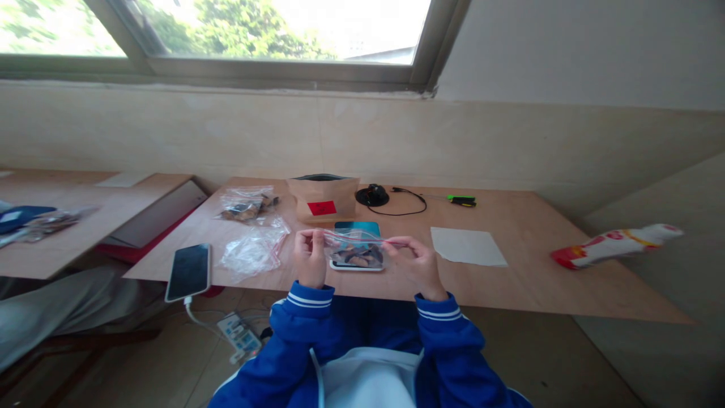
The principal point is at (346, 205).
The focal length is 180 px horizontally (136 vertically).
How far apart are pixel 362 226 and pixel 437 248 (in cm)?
22.0

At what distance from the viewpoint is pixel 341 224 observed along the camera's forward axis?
535 mm

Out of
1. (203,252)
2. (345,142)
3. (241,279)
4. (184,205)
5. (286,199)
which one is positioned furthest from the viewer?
(184,205)

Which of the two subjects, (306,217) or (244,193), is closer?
(306,217)

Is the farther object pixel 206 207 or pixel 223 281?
pixel 206 207

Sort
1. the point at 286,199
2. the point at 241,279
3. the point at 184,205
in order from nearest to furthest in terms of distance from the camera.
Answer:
the point at 241,279 < the point at 286,199 < the point at 184,205

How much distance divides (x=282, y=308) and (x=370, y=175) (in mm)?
586

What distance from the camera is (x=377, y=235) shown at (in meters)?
0.49

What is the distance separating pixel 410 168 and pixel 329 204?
36.9 centimetres

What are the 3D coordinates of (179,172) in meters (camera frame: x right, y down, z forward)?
(-0.708, -0.187, 0.767)

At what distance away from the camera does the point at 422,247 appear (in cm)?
28.6

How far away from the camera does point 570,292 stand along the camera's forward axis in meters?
0.41

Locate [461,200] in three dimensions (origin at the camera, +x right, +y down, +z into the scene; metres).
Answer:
(0.411, -0.021, 0.643)

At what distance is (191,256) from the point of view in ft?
1.48

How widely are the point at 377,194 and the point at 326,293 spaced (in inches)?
18.04

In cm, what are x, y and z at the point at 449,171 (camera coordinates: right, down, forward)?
(35.9, -15.9, 63.2)

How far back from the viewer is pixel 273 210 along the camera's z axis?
58.9 centimetres

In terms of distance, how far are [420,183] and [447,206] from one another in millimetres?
152

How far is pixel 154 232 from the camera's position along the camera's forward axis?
660mm

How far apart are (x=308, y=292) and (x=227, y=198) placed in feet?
1.69

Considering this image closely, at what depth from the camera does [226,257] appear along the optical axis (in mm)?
442

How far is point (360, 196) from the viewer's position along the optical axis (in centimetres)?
66.0
